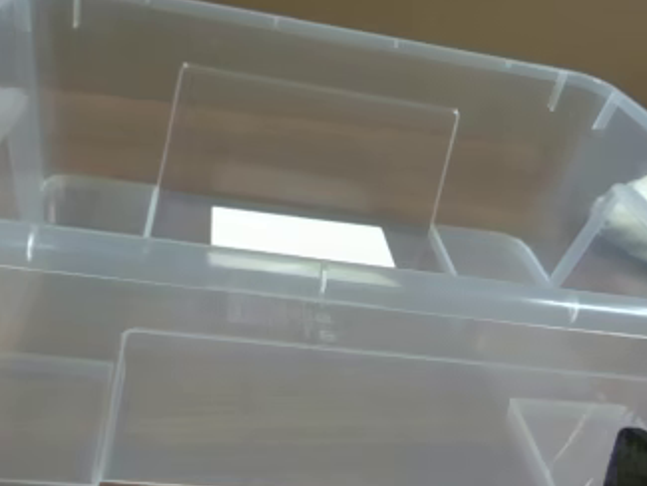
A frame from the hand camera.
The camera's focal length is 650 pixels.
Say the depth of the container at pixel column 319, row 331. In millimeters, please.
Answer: Close to 205 mm.
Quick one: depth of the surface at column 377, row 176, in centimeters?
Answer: The depth is 45.7 cm.
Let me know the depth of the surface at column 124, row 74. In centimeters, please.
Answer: I'd estimate 39.6 cm.
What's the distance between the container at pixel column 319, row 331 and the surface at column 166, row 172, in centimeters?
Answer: Straight line: 26.7 cm.
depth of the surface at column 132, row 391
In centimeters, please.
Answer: Roughly 21.7 cm.
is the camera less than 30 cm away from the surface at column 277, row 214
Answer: no
